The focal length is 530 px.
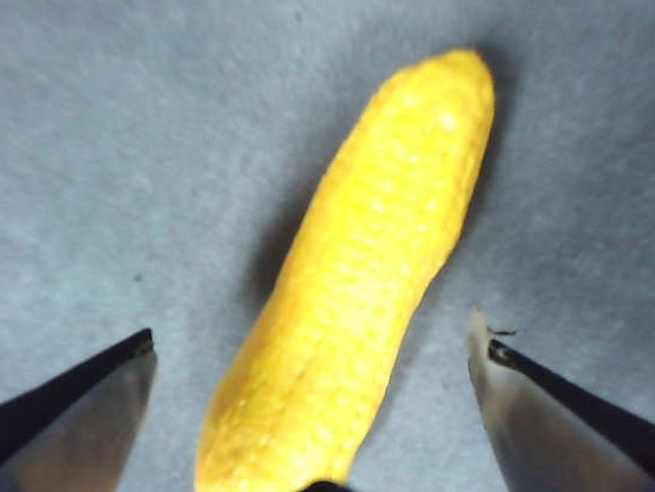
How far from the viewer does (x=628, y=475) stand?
0.080 meters

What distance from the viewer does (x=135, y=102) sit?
0.506 ft

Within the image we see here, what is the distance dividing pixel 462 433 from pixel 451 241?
63 millimetres

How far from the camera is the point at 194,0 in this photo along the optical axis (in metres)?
0.150

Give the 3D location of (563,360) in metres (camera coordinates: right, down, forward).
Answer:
(0.067, 0.033, 0.154)

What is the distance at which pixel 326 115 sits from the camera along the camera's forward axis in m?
0.151

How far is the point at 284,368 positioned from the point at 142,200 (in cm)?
7.0

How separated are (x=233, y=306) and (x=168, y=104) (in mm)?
62

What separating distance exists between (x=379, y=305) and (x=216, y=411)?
0.162 ft

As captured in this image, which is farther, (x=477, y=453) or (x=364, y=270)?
(x=477, y=453)

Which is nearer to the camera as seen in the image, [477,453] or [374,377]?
[374,377]

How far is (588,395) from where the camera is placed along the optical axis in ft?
0.331

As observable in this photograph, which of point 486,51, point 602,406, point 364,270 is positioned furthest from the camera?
point 486,51

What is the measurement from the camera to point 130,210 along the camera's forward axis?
158 millimetres

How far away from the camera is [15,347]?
0.166 m

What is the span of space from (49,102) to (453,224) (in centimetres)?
12.1

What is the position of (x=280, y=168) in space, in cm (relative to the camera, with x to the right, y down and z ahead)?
(-1.4, -2.2, 15.4)

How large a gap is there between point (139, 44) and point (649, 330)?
0.165 m

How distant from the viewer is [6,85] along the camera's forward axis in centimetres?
15.7

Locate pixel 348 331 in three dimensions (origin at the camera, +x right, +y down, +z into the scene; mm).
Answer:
(5, 20, 124)

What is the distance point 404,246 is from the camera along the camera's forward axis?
125 mm

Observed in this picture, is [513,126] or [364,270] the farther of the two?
[513,126]

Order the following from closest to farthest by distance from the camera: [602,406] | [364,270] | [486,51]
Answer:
[602,406]
[364,270]
[486,51]
